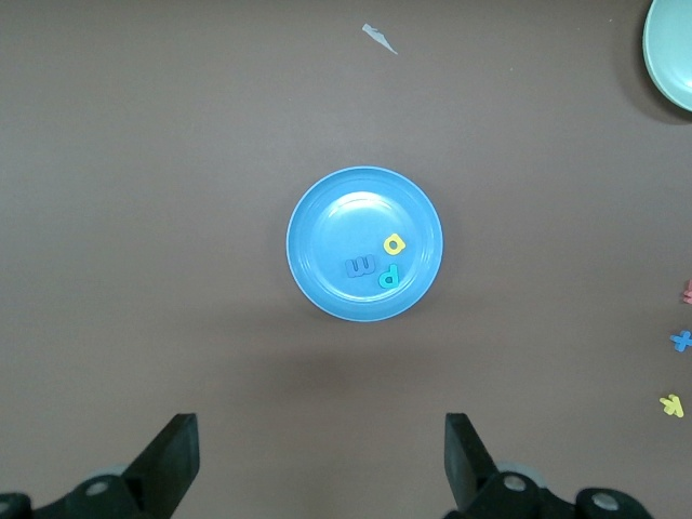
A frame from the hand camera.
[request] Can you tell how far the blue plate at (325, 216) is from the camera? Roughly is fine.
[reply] It's roughly 0.54 m from the lens.
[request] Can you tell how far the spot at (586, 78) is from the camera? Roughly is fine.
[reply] It's roughly 0.53 m from the lens.
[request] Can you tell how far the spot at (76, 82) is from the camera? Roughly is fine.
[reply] It's roughly 0.52 m from the lens.
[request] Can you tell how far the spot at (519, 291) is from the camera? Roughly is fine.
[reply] It's roughly 0.56 m from the lens.
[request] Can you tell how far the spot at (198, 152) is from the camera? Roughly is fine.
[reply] It's roughly 0.54 m from the lens.
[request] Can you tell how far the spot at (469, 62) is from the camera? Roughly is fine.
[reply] It's roughly 0.53 m from the lens.
